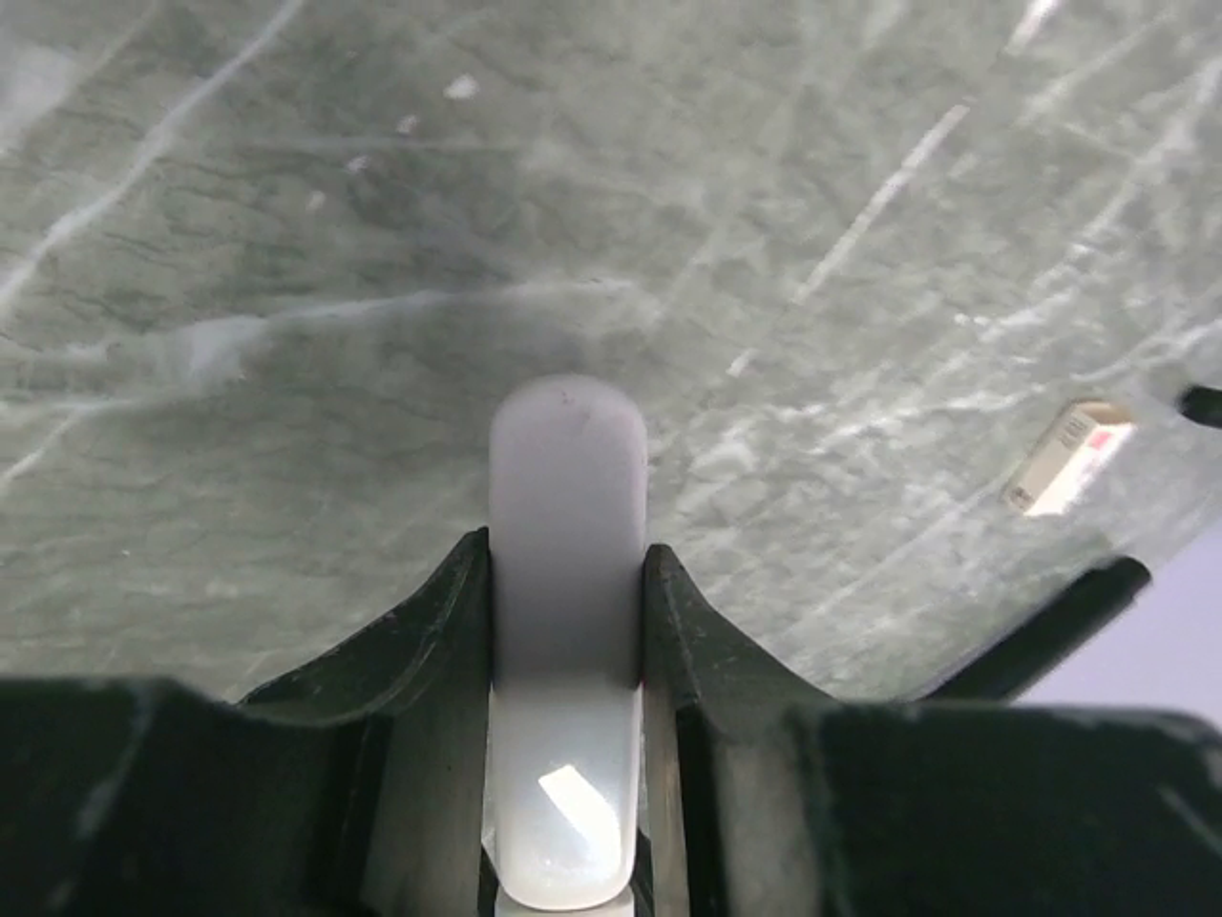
How far from the camera would you say the stapler is? No need to be exact.
13 cm
Measure longest side of the small cream box. No need to be exact.
6 cm
What's the range from the camera to the small cream box? No need to be exact.
31 cm
